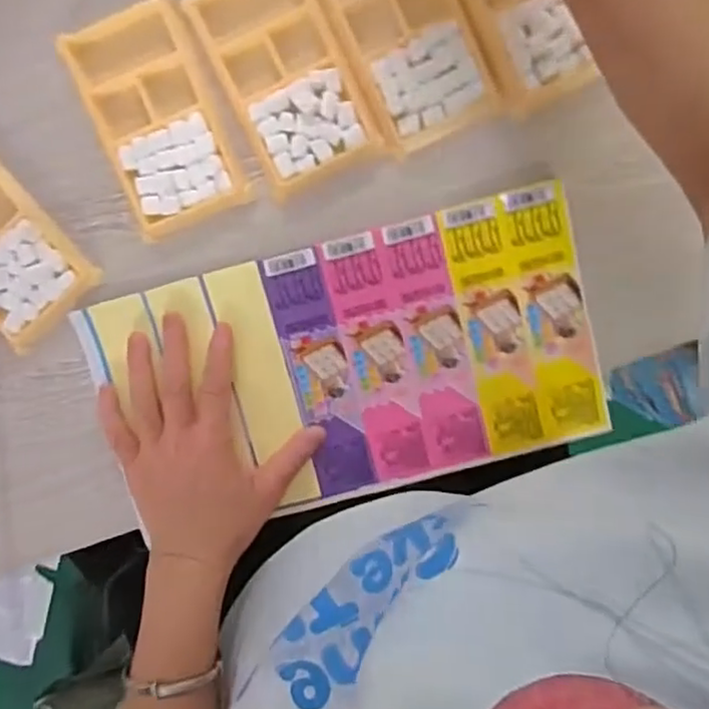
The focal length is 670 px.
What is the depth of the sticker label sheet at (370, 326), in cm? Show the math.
Opposite edges: (94, 381), (577, 250)
True size ~ 34.2 cm
Size in pixels = sqrt((577 - 94)**2 + (381 - 250)**2) = 500 px
Distance = focal length * true size / size in pixels = 670 * 34.2 / 500 = 45.8 cm
